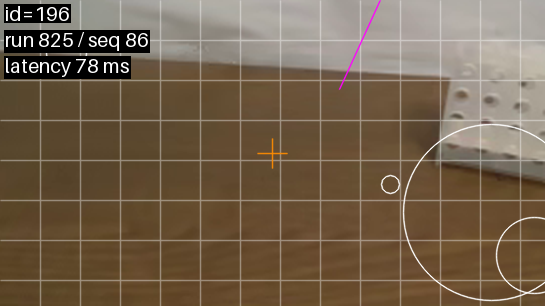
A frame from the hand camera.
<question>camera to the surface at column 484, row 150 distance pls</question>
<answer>The surface at column 484, row 150 sits about 0.482 metres away.</answer>
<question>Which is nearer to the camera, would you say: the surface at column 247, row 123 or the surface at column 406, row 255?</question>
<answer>The surface at column 406, row 255, by the look of it.</answer>
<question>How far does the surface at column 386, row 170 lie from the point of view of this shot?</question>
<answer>Roughly 0.484 metres from the viewpoint.</answer>
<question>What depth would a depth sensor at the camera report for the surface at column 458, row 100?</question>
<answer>It's about 0.476 metres away.</answer>
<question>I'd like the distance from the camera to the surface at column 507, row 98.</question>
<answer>I'd say 0.462 metres.</answer>
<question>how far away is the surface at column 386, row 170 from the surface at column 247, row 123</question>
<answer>Just about 0.125 metres.</answer>
